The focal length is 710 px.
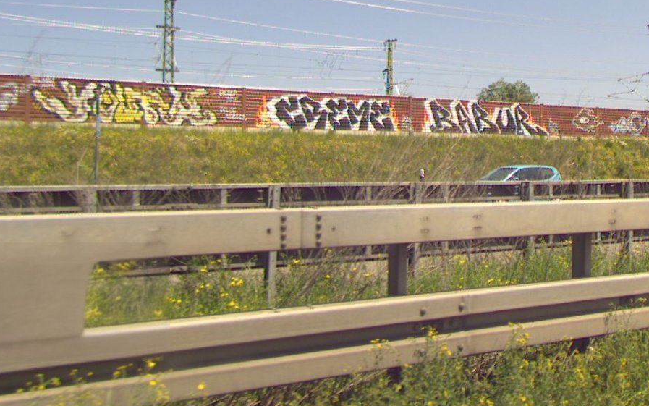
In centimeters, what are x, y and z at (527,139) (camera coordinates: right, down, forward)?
(1261, -376, 4291)

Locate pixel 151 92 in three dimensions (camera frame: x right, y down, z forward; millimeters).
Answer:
(-8429, -5283, 36485)

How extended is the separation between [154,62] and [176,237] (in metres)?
44.5

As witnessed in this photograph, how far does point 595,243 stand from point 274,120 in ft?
108

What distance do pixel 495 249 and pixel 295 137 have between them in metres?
30.1

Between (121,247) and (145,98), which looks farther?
(145,98)

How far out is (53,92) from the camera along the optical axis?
115ft

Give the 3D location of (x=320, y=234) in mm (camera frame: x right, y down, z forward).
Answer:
(-9, 144, 3501)

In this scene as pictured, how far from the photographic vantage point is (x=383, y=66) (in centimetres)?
7840

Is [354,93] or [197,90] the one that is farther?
[354,93]

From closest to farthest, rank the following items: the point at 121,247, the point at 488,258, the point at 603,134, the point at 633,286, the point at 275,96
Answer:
the point at 121,247
the point at 633,286
the point at 488,258
the point at 275,96
the point at 603,134

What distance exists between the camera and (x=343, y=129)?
128 ft

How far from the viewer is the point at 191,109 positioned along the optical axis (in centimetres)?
3728

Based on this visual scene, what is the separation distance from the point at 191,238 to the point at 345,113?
37.7 metres

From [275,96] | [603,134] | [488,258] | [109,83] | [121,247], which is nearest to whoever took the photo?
[121,247]

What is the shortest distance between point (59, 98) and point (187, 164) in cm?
2939

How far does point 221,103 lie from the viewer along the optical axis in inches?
1492

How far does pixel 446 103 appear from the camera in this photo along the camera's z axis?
43.0 m

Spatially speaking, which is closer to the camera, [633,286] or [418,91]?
[633,286]

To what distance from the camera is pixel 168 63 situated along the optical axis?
45.8 m

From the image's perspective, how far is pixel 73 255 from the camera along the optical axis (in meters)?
3.10

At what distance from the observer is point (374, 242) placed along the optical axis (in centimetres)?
378

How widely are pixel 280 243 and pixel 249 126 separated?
33.9 meters
